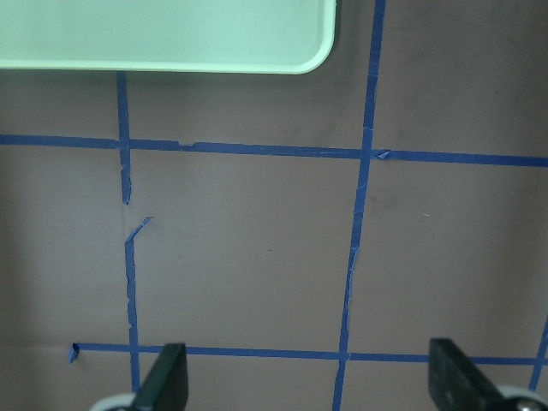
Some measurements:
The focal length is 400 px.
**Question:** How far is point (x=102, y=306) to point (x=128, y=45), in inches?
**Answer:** That's roughly 11.0 inches.

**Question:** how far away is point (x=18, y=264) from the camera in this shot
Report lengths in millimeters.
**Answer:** Somewhere near 434 millimeters.

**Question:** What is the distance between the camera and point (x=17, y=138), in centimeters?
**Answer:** That's 39.7 centimeters.

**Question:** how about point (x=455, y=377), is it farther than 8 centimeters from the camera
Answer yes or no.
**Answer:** Yes.

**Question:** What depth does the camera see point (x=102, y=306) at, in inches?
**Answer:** Estimated at 17.7 inches.

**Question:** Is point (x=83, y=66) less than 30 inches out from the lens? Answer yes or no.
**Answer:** Yes.

